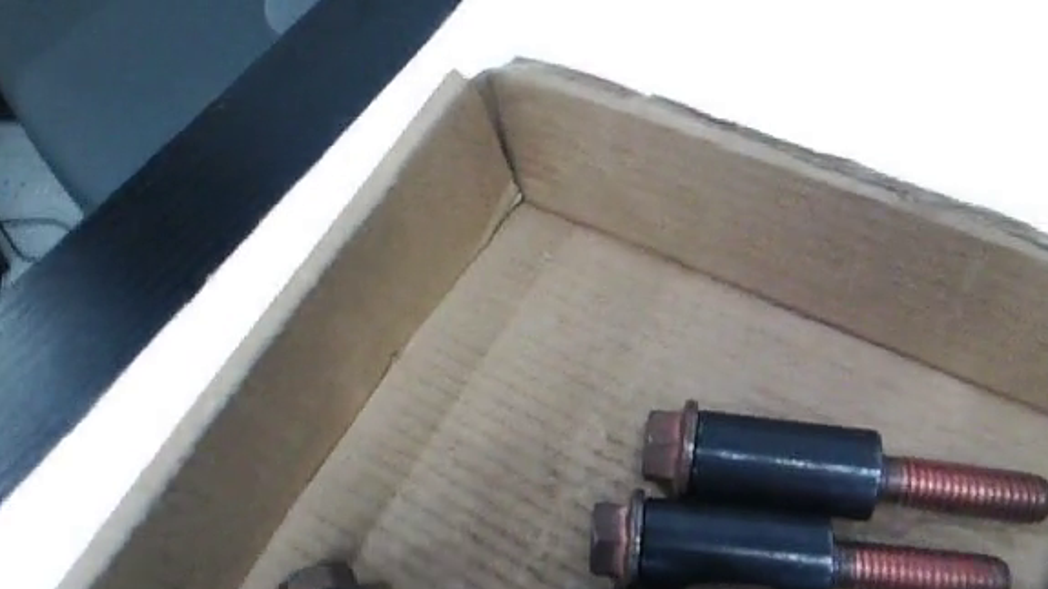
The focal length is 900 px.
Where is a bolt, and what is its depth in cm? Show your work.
Location: (702, 454)
Edge pixels: (842, 515), (854, 428)
Apparent span = sqrt((854 - 842)**2 + (515 - 428)**2) = 88 px
Real span ~ 1.7 cm
Distance from the camera = focal length * real span / apparent span = 900 * 1.7 / 88 = 17.4 cm
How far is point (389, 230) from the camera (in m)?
0.184
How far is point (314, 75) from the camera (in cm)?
25.1
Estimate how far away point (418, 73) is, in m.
0.245
